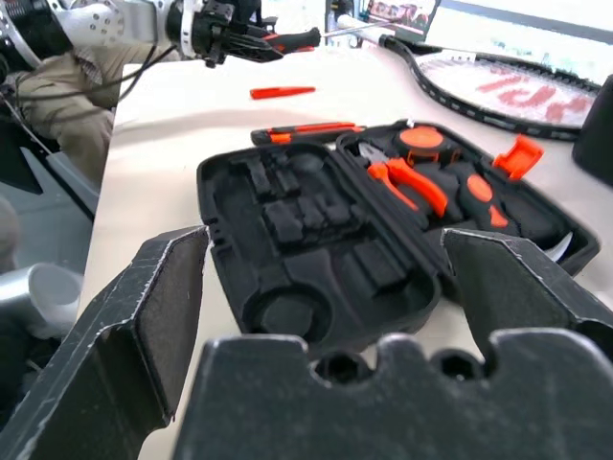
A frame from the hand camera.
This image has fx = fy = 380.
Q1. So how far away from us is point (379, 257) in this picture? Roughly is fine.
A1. The camera sees point (379, 257) at a depth of 29cm.

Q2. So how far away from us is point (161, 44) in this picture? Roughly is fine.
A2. The camera sees point (161, 44) at a depth of 44cm.

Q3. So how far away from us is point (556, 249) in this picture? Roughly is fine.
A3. The camera sees point (556, 249) at a depth of 29cm.

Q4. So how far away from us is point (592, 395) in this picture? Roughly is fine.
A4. The camera sees point (592, 395) at a depth of 4cm.

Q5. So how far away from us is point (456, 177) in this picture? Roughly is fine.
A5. The camera sees point (456, 177) at a depth of 36cm.

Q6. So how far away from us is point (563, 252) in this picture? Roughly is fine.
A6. The camera sees point (563, 252) at a depth of 29cm.

